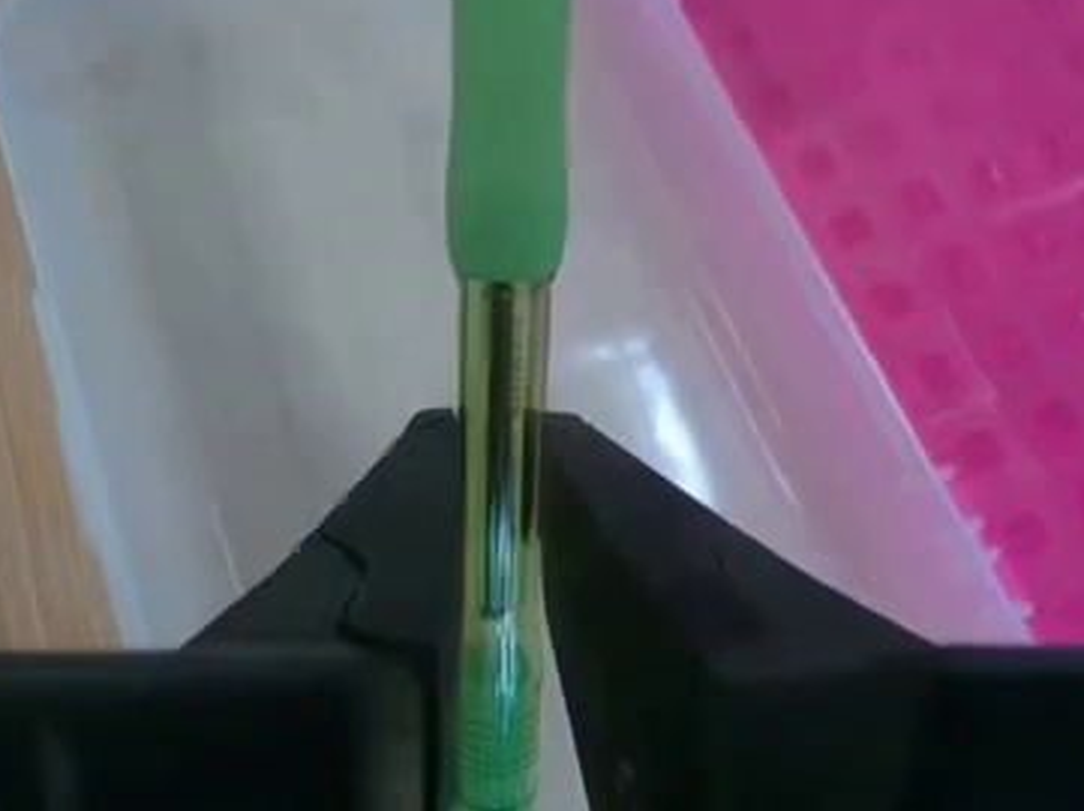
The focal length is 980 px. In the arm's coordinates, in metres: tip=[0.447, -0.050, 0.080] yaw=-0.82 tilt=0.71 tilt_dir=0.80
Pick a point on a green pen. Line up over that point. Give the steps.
Green pen: at (499, 70)
Where the gripper would land: (494, 452)
Offset right in the image: about 0.000 m
Offset up in the image: about 0.029 m
Image right, in the arm's axes = (cos(yaw), sin(yaw)) = (cos(-0.82), sin(-0.82)) = (0.682, -0.731)
Image up, in the arm's axes = (-sin(yaw), cos(yaw)) = (0.731, 0.682)
Move = offset right * image right + offset up * image up = 0.000 * (0.682, -0.731) + 0.029 * (0.731, 0.682) = (0.021, 0.020) m
New position = tip + move = (0.447, -0.050) + (0.021, 0.020) = (0.468, -0.030) m
Length of the move = sqrt(0.021^2 + 0.020^2) = 0.029 m
Lined up before the move (within 0.02 m)? 0.029 >= 0.02, so no
